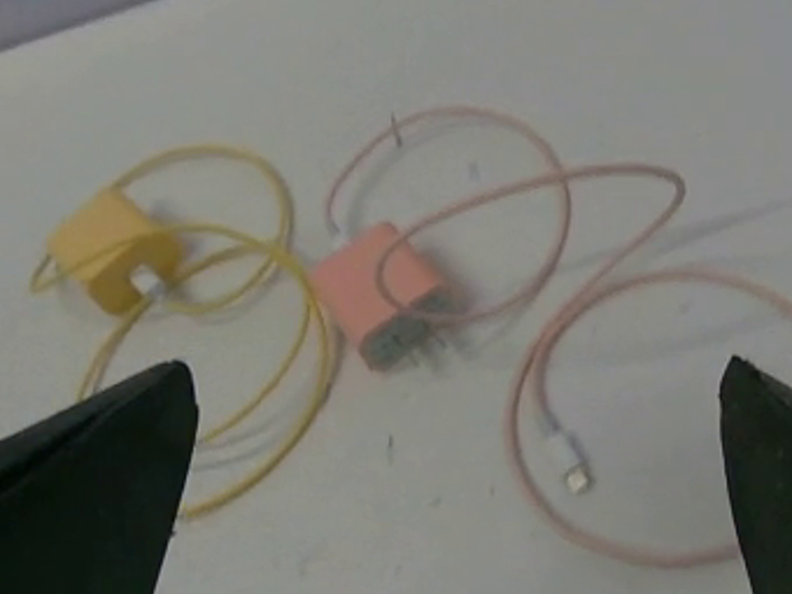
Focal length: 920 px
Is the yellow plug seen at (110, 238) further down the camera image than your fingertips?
no

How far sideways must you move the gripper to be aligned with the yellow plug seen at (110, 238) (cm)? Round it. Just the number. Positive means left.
16

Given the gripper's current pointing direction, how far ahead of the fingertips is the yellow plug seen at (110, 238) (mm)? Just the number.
182

